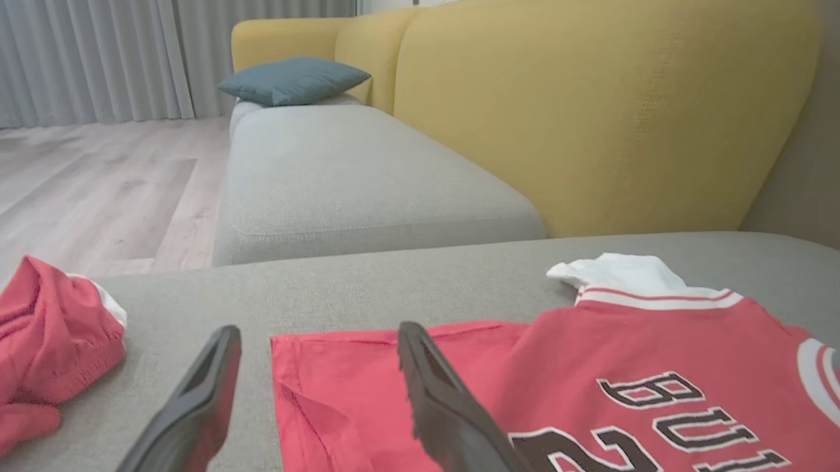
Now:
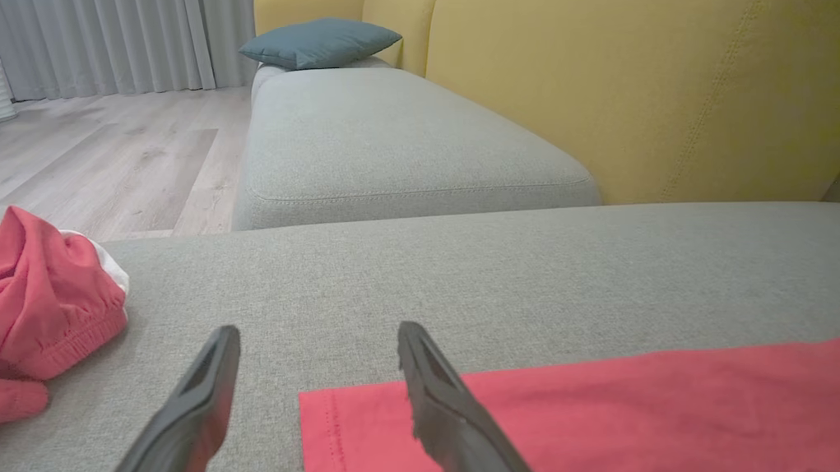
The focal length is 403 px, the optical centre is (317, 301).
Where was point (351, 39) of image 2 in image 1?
[323, 77]
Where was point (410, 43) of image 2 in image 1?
[378, 81]
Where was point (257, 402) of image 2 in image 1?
[239, 417]
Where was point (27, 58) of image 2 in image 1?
[6, 88]
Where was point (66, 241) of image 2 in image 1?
[73, 284]
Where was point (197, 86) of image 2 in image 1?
[176, 116]
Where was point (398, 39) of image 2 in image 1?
[367, 77]
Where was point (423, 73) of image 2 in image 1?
[390, 110]
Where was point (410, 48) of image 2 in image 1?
[378, 86]
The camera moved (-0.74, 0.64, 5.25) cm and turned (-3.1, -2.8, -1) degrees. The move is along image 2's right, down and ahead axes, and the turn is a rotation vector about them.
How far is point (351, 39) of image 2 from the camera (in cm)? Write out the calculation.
Same point in image 1: (323, 77)
Lens distortion: small
Corrected for the turn = (323, 77) rotated by (3.1, 2.8, 1) degrees = (347, 47)
Shift in y = 47 - 39 = 8 px, too small to triangulate
Estimated depth: about 149.8 cm
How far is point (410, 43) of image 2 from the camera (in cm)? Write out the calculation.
Same point in image 1: (378, 81)
Lens distortion: small
Corrected for the turn = (378, 81) rotated by (3.1, 2.8, 1) degrees = (405, 51)
Shift in y = 51 - 43 = 8 px, too small to triangulate
Estimated depth: about 152.6 cm
